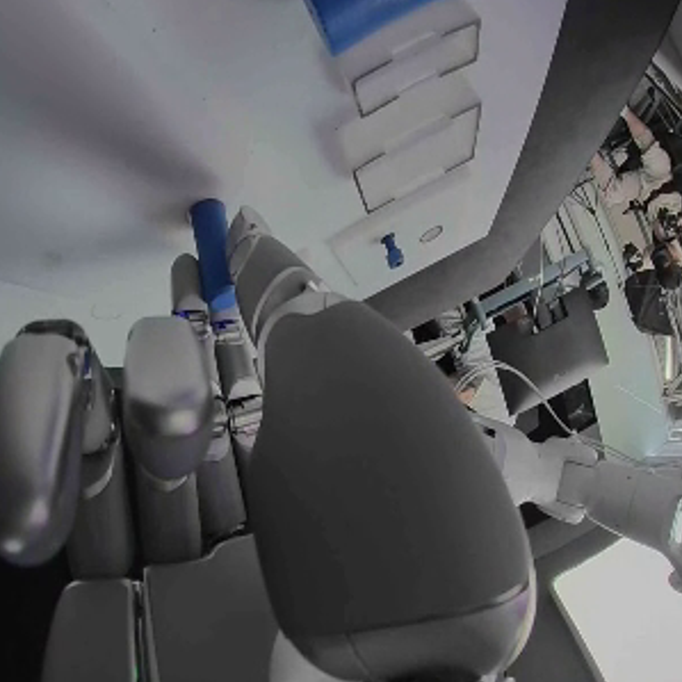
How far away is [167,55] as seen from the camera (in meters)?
0.070

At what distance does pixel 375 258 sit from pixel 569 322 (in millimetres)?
1507

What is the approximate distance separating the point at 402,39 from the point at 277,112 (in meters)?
0.056

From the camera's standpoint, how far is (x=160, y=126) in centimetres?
8.7

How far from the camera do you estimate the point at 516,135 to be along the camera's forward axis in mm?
182

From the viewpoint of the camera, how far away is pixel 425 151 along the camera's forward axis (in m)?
0.141

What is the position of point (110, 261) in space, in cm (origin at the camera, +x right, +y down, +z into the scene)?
(-11.4, -3.3, 12.3)

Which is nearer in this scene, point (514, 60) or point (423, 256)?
point (514, 60)

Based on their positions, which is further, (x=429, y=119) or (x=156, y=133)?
(x=429, y=119)

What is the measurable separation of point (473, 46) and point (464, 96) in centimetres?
2.1

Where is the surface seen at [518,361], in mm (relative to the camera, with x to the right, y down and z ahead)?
(878, 77, 1386)

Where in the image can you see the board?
(103,78)

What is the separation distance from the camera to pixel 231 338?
0.115 meters

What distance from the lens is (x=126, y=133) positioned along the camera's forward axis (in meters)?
0.079

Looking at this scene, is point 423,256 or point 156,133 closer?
point 156,133

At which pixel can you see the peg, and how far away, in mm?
(213, 242), 114 mm

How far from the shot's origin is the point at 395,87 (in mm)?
108

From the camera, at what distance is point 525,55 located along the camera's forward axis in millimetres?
120

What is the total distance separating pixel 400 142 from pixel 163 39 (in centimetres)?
10.3
